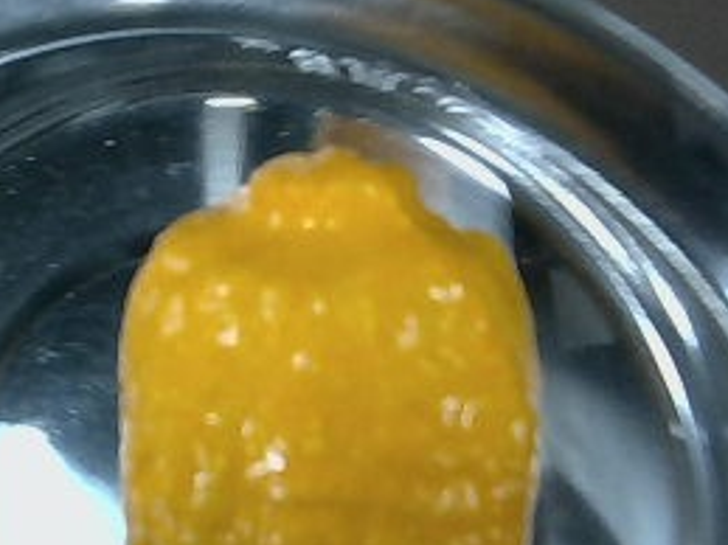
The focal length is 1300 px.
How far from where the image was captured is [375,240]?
0.135 meters

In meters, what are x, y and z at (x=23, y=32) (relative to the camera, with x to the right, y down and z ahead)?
(-0.051, -0.036, 0.191)

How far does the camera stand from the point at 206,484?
0.129m

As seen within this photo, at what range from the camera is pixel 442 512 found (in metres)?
0.131

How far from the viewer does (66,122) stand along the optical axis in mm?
254

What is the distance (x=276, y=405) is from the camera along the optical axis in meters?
0.128

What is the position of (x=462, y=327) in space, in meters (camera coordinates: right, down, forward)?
(0.010, 0.005, 0.132)

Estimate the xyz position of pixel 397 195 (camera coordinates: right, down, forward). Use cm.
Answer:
(0.3, -0.8, 14.0)

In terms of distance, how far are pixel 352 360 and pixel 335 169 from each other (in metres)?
0.023

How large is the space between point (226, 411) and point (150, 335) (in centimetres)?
1.2

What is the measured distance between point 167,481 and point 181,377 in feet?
0.034

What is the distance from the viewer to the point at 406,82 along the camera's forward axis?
173mm

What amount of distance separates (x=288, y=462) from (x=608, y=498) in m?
0.149

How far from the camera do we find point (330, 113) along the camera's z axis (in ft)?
0.742

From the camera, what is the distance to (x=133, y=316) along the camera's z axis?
0.455ft

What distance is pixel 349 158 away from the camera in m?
0.142
